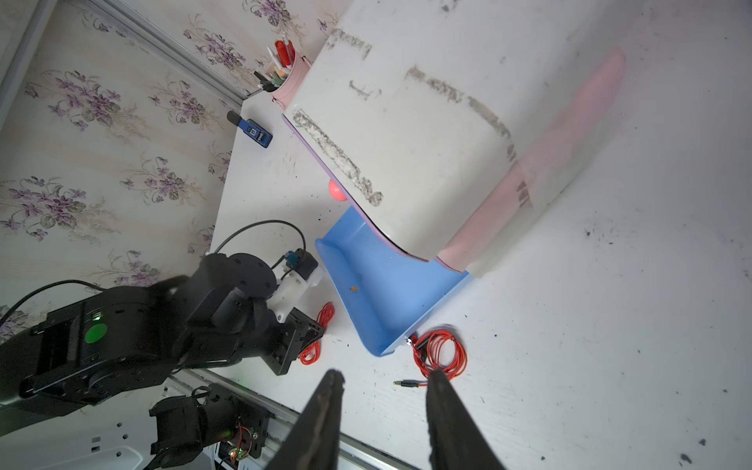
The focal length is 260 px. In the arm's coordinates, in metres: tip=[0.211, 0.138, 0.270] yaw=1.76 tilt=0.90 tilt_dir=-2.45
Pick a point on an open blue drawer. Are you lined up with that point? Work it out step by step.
Open blue drawer: pixel (378, 292)
Going straight down, the gripper lands at: (495, 339)
Offset right in the image ≈ -0.161 m
Offset up in the image ≈ 0.056 m
Image right, in the arm's axes = (cos(yaw), sin(yaw)) = (cos(1.76), sin(1.76)) = (-0.188, 0.982)
Image up, in the arm's axes = (-sin(yaw), cos(yaw)) = (-0.982, -0.188)
Move = offset right × image right + offset up × image up = -0.161 × (-0.188, 0.982) + 0.056 × (-0.982, -0.188) = (-0.025, -0.169) m
Goal = tip + move = (0.211, 0.138) + (-0.025, -0.169) = (0.186, -0.031) m
Distance to move = √((-0.025)² + (-0.169)²) = 0.171 m
Lined up (within 0.02 m)? 0.171 ≥ 0.02, so no
